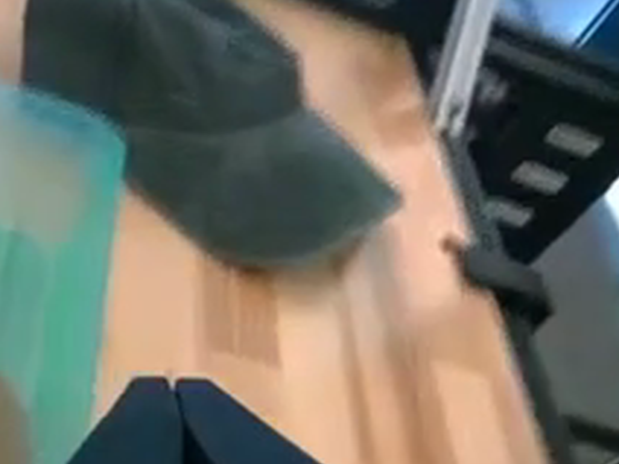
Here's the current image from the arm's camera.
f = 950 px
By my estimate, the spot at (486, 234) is 61.8 cm from the camera.
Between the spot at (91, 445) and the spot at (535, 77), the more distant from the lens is the spot at (535, 77).
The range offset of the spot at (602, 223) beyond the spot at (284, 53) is 227.2 cm.
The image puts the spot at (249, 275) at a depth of 47.6 cm.
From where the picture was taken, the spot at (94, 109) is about 47.3 cm away.
